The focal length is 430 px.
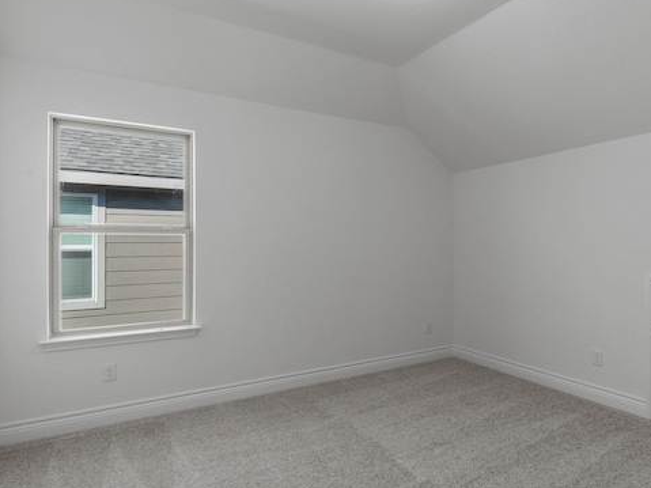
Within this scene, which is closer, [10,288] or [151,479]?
[151,479]

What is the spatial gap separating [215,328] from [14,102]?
1886mm

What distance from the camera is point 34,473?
239cm

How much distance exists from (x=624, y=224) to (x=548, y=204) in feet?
2.13

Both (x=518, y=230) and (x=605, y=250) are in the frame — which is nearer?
(x=605, y=250)

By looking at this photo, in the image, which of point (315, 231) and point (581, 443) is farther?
point (315, 231)

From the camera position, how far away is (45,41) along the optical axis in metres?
2.73

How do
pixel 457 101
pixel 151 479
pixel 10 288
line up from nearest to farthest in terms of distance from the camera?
pixel 151 479
pixel 10 288
pixel 457 101

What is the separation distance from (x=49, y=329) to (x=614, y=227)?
12.8 ft

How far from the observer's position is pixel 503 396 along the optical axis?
3197 mm

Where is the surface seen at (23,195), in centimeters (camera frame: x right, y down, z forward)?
(-182, -30, 279)

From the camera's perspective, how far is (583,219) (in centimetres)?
314

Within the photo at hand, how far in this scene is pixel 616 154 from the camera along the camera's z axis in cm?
289

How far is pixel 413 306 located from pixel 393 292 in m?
0.29

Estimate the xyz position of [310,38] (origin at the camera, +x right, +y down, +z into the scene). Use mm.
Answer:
(-92, -1422, 2999)

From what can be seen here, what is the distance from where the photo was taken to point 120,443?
2.69 metres

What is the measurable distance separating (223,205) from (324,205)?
2.82 feet

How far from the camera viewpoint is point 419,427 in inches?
108

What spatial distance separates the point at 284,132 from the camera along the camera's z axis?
356cm

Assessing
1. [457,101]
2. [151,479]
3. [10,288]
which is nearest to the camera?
[151,479]

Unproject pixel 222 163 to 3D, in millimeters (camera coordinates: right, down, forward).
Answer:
(-766, -604, 3321)

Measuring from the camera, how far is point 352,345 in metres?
3.85

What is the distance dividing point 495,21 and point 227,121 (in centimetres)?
200
